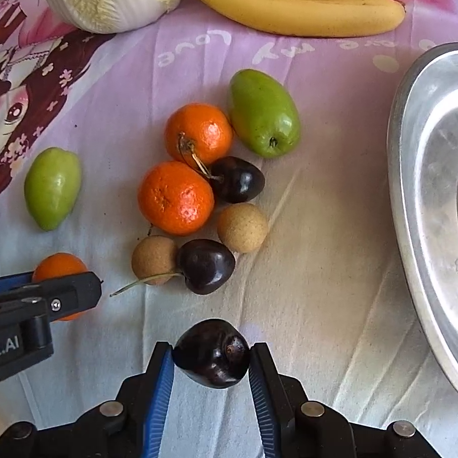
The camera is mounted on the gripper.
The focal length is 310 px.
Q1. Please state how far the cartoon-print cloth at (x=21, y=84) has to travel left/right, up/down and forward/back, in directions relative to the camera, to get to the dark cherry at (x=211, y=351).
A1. 181 millimeters right, 209 millimeters down and 108 millimeters back

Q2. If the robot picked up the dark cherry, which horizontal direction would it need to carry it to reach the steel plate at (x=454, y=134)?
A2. Right

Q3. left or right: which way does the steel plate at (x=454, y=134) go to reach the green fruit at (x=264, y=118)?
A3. Left

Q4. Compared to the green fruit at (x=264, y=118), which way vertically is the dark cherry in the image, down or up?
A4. Down

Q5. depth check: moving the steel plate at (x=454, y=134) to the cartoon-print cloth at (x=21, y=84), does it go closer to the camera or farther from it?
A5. Farther

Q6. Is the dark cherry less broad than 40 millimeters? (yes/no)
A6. Yes

